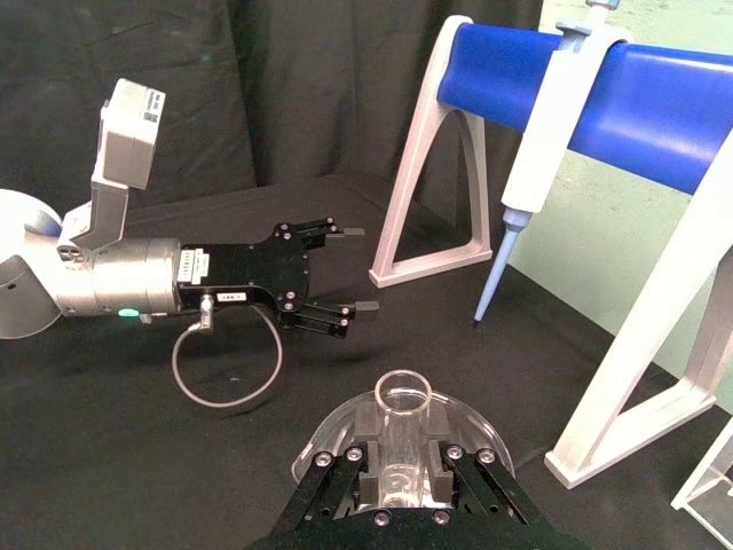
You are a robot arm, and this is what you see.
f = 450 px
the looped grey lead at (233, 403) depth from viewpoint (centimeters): 34.7
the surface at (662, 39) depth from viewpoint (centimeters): 61.0
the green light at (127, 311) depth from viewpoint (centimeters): 32.5
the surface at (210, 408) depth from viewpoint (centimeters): 37.6
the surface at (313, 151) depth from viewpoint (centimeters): 79.0
